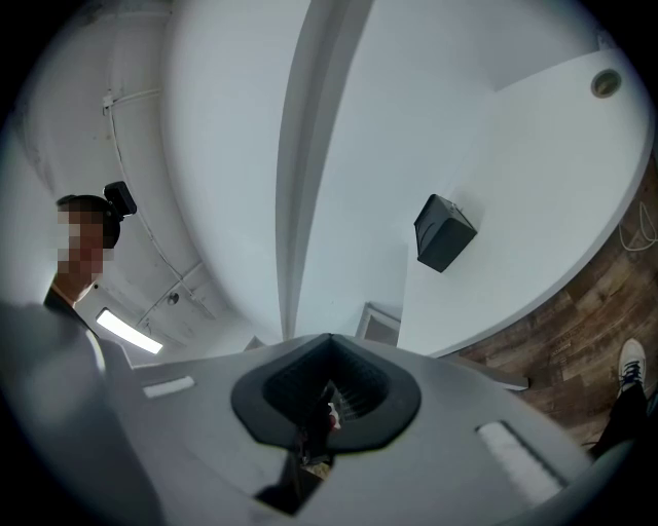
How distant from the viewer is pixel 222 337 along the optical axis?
2694mm

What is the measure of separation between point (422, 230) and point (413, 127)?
396mm

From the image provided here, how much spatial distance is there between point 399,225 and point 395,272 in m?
0.30

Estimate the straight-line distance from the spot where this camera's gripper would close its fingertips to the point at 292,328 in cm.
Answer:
249.9

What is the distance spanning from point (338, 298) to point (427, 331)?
0.98m

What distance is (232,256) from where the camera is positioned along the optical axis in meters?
1.35

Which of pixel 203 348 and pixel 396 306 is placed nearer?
pixel 396 306

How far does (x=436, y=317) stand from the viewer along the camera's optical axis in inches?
11.82

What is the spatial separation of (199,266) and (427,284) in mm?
2885

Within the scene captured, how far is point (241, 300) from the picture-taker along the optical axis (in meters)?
2.19

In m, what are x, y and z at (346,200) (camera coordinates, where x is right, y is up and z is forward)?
(0.081, 0.295, 0.732)

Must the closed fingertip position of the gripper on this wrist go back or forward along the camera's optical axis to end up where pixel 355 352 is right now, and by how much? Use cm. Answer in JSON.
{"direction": "back", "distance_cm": 2.4}

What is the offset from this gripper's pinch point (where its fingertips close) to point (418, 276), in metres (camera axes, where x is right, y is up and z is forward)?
(0.310, -0.002, 0.382)

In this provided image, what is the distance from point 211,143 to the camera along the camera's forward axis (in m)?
0.65

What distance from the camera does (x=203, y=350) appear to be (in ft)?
7.97

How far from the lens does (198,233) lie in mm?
1479

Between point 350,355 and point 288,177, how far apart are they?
80.3 cm

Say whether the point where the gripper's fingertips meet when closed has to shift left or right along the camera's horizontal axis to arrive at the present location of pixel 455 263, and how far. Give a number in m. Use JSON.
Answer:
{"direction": "right", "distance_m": 0.307}

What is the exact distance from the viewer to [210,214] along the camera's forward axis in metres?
1.10

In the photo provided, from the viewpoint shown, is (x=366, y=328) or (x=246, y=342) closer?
(x=366, y=328)

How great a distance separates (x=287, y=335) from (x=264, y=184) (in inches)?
99.81

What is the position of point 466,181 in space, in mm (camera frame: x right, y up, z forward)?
(431, 253, 367)

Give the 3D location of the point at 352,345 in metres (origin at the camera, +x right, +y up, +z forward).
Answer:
(0.014, -0.054, 0.090)

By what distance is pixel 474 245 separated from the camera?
0.27m

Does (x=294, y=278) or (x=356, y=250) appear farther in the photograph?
(x=294, y=278)

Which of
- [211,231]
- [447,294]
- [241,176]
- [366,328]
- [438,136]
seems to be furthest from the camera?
[211,231]

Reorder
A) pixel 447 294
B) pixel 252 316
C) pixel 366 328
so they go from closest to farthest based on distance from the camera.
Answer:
pixel 447 294 → pixel 366 328 → pixel 252 316
